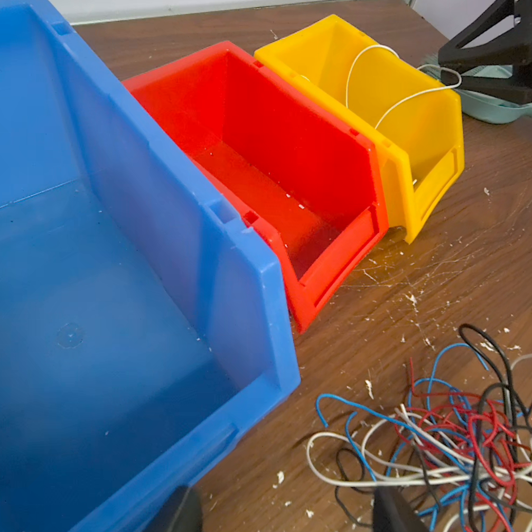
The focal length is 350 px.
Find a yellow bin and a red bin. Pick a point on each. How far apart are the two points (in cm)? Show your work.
Yellow bin: pixel (420, 137), depth ≈ 34.6 cm
Red bin: pixel (279, 155), depth ≈ 30.1 cm
Offset across the image ≈ 14.1 cm
Depth offset = 34.6 − 30.1 = 4.5 cm
Distance = √(offset across the image² + depth offset²) = √(14.1² + 4.5²) = 14.8 cm
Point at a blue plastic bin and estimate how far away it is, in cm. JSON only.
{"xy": [32, 331], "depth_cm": 21.9}
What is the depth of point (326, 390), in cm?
24.4
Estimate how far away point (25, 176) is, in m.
0.249
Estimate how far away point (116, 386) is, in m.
0.214
